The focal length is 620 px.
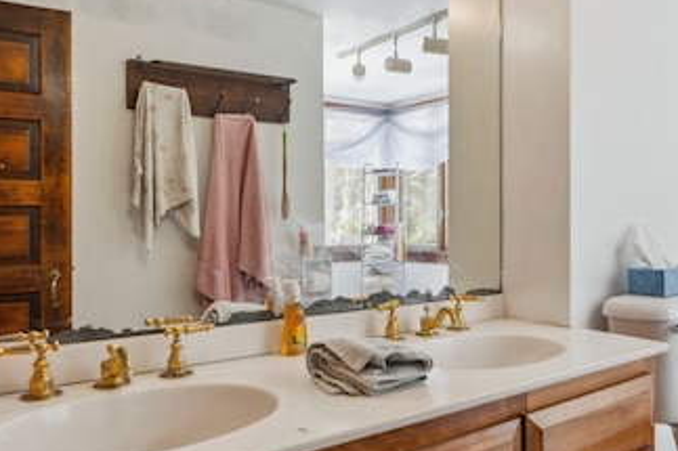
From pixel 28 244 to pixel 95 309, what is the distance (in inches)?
7.0

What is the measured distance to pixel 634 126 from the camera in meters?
1.96

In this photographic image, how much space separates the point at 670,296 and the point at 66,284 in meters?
1.59

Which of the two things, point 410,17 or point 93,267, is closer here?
point 93,267

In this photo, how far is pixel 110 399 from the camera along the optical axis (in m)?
1.23

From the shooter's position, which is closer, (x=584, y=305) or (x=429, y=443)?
(x=429, y=443)

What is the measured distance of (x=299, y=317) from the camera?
1523 mm

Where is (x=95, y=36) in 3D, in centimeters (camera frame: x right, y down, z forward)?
(-49, -40, 142)

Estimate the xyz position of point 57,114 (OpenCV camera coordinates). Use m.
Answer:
(-0.55, -0.23, 1.38)

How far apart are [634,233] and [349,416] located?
1.32 m

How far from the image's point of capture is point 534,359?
1591mm

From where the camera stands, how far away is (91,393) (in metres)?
1.25

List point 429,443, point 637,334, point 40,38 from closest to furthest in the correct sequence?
point 429,443, point 40,38, point 637,334

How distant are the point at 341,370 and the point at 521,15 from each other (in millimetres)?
1320

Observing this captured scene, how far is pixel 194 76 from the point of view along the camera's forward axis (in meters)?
1.52

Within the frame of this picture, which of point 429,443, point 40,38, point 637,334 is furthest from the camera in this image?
point 637,334

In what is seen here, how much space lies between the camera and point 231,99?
158 cm

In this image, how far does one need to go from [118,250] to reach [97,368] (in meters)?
0.24

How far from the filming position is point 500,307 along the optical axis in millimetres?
1968

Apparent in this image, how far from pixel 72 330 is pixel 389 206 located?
0.87 meters

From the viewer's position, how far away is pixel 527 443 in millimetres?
1230

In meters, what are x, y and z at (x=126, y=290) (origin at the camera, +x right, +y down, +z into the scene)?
(-0.43, 0.14, 1.43)

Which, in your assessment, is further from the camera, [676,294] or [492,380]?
[676,294]
